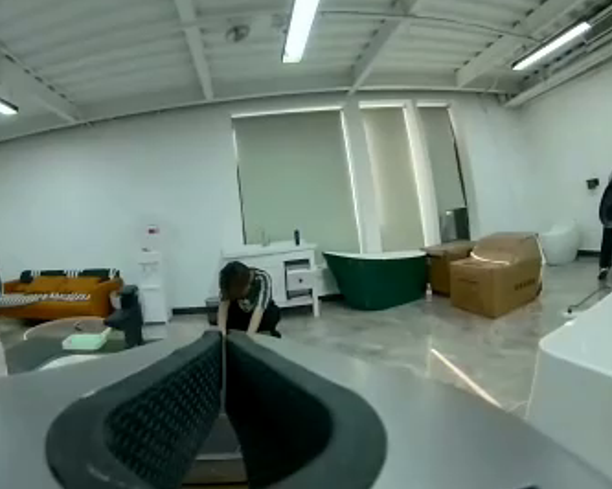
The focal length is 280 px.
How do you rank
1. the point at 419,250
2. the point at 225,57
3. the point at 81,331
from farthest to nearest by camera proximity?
the point at 419,250 > the point at 225,57 > the point at 81,331

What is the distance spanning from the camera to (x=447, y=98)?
397.9 centimetres

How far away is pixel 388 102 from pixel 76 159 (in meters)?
4.57

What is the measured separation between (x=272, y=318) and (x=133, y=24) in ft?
9.16

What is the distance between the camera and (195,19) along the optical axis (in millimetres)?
1597

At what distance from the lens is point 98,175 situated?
2886 mm

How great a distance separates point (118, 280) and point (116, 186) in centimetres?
125.7

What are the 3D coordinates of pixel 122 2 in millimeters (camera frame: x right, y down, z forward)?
(-1281, -1829, 1274)

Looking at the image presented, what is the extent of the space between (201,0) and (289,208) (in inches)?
101.25

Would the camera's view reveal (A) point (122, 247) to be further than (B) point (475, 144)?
No

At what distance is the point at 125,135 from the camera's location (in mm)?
2939

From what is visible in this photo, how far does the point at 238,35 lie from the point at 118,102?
217.3cm

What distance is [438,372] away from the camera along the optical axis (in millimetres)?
1877

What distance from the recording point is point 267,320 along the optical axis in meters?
2.24

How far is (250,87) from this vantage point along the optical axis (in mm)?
3062

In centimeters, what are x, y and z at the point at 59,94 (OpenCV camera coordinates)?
(-287.0, -175.5, 211.2)

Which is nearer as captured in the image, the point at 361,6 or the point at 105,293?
the point at 361,6

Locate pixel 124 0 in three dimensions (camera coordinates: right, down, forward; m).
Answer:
(-1.257, -1.830, 1.265)

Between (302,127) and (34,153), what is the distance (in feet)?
13.06

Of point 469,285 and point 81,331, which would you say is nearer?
point 81,331

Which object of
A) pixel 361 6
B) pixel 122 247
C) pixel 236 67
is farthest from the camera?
pixel 122 247

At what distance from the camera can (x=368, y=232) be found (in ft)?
12.32

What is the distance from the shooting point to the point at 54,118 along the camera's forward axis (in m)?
2.45
